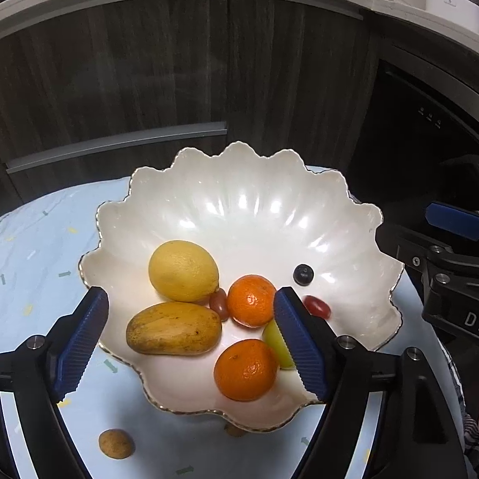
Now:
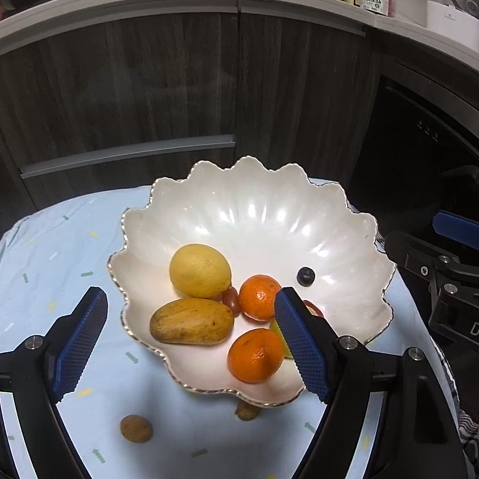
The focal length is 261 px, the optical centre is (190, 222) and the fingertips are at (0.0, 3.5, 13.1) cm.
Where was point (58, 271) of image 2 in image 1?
[35, 271]
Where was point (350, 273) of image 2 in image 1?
[353, 270]
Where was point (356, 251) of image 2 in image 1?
[359, 245]
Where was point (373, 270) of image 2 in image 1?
[379, 267]
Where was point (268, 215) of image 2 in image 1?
[261, 206]
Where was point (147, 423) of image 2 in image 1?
[128, 439]
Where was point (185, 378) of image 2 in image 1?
[163, 398]
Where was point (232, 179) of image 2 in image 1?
[220, 167]
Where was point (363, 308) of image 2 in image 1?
[368, 310]
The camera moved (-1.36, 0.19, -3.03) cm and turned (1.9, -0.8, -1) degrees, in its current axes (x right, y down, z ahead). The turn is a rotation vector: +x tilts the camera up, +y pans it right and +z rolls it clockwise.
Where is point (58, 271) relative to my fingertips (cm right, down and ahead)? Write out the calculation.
Same point in image 1: (35, 271)
Lens distortion: too large to triangulate
Estimated depth ≈ 29.6 cm
Right of the camera ≈ -16.8 cm
Down from the camera ≈ 6.2 cm
From the fingertips = (right, down, depth) − fingertips = (-16.8, 6.2, 29.6) − (0.0, 3.5, 13.1) = (-16.8, 2.7, 16.5) cm
Between the fingers? no
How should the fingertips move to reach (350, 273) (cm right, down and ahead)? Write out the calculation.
Same point in image 1: (353, 270)
Lens distortion: too large to triangulate
Estimated depth ≈ 24.8 cm
Right of the camera ≈ 17.9 cm
Down from the camera ≈ 5.7 cm
From the fingertips = (right, down, depth) − fingertips = (17.9, 5.7, 24.8) − (0.0, 3.5, 13.1) = (17.9, 2.2, 11.7) cm
Between the fingers? no
